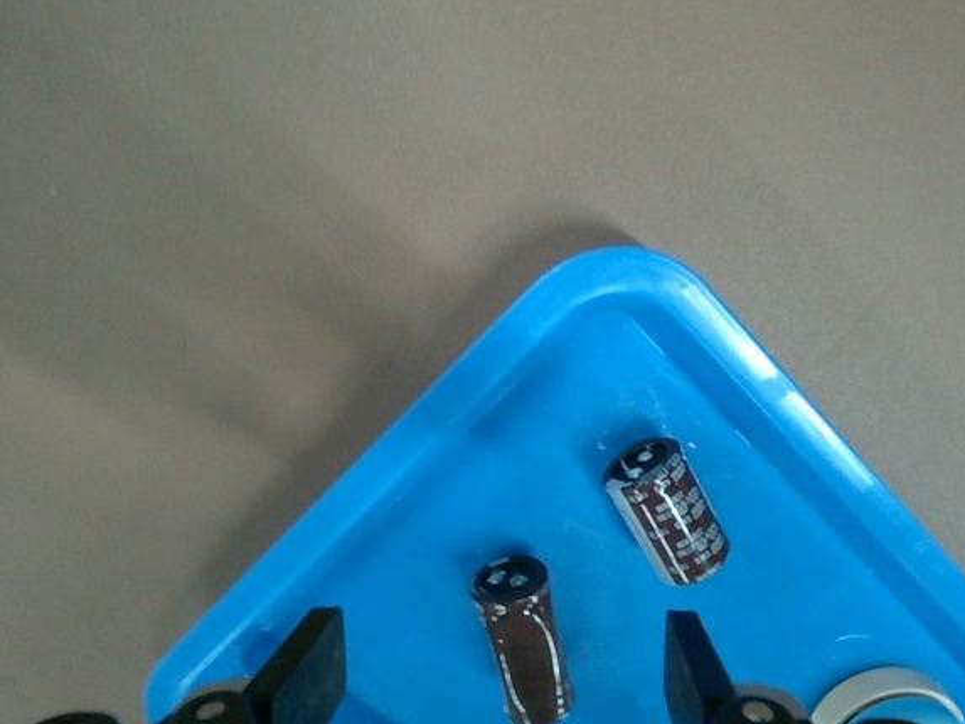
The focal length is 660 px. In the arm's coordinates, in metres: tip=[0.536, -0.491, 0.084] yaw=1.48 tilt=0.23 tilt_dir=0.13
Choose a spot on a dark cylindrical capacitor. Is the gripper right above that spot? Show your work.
Dark cylindrical capacitor: at (511, 590)
Spot straight below the gripper: (504, 500)
Error right in the image ≈ 0.002 m
Error up in the image ≈ -0.028 m
Image right, in the arm's axes = (cos(yaw), sin(yaw)) = (cos(1.48), sin(1.48)) = (0.091, 0.996)
Image up, in the arm's axes = (-sin(yaw), cos(yaw)) = (-0.996, 0.091)
Move = error right * image right + error up * image up = 0.002 * (0.091, 0.996) + (-0.028) * (-0.996, 0.091) = (0.028, -0.001) m
Goal = tip + move = (0.536, -0.491) + (0.028, -0.001) = (0.564, -0.492) m
Distance to move = sqrt(0.028^2 + (-0.001)^2) = 0.028 m
Lined up (within 0.02 m)? 0.028 >= 0.02, so no
